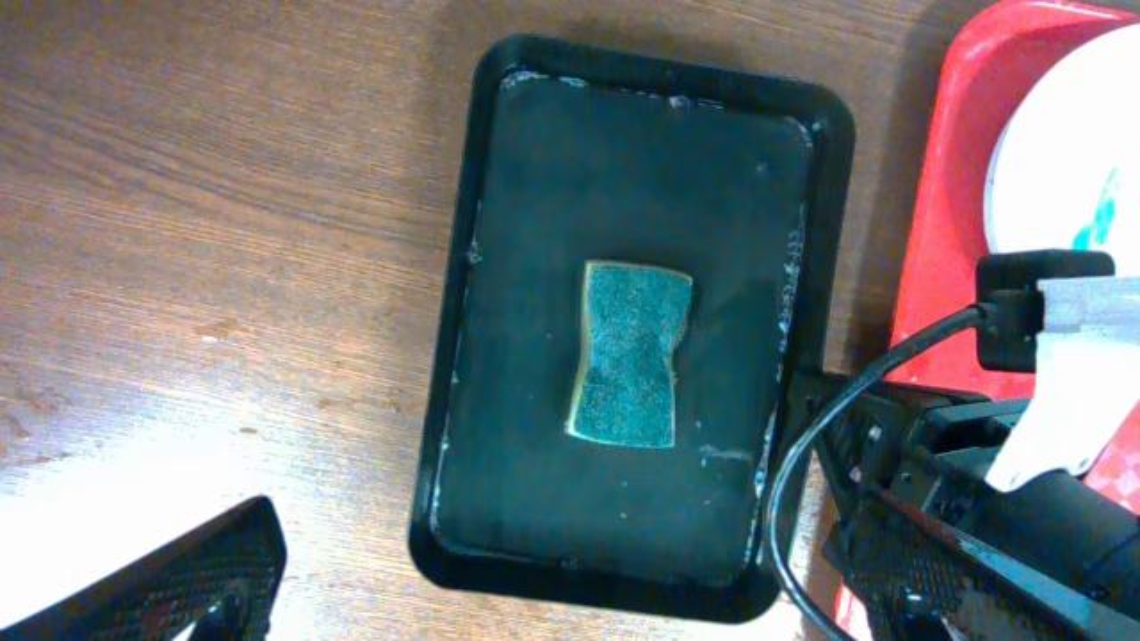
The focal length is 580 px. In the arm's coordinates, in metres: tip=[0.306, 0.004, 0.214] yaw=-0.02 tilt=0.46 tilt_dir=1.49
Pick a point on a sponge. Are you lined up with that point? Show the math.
Sponge: pixel (635, 294)
Where the gripper would land: (556, 382)
Gap right in the picture ≈ 0.041 m
Gap up in the picture ≈ 0.048 m
Picture right, in the arm's axes = (cos(yaw), sin(yaw)) = (cos(-0.02), sin(-0.02)) = (1.000, -0.020)
Picture up, in the arm's axes = (-sin(yaw), cos(yaw)) = (0.020, 1.000)
Move = gap right · picture right + gap up · picture up = 0.041 · (1.000, -0.020) + 0.048 · (0.020, 1.000) = (0.042, 0.047) m
Target = tip + move = (0.306, 0.004) + (0.042, 0.047) = (0.348, 0.051) m
Distance to move = √(0.042² + 0.047²) = 0.063 m
Lined up (within 0.02 m)? 0.063 ≥ 0.02, so no
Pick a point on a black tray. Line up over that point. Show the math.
Black tray: pixel (647, 161)
Where the gripper would land: (556, 382)
Gap right in the picture ≈ 0.049 m
Gap up in the picture ≈ 0.122 m
Picture right, in the arm's axes = (cos(yaw), sin(yaw)) = (cos(-0.02), sin(-0.02)) = (1.000, -0.020)
Picture up, in the arm's axes = (-sin(yaw), cos(yaw)) = (0.020, 1.000)
Move = gap right · picture right + gap up · picture up = 0.049 · (1.000, -0.020) + 0.122 · (0.020, 1.000) = (0.051, 0.121) m
Target = tip + move = (0.306, 0.004) + (0.051, 0.121) = (0.357, 0.125) m
Distance to move = √(0.051² + 0.121²) = 0.131 m
Lined up to begin with (within 0.02 m)? 0.131 ≥ 0.02, so no
